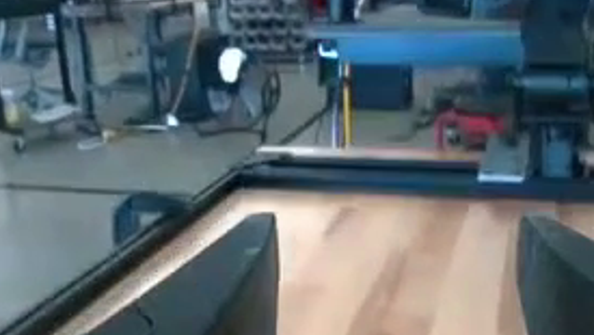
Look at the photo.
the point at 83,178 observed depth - 119.6 inches
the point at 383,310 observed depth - 19.0 inches
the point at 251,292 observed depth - 3.4 inches
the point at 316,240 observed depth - 23.3 inches
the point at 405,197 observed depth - 25.9 inches
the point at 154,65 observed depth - 149.0 inches
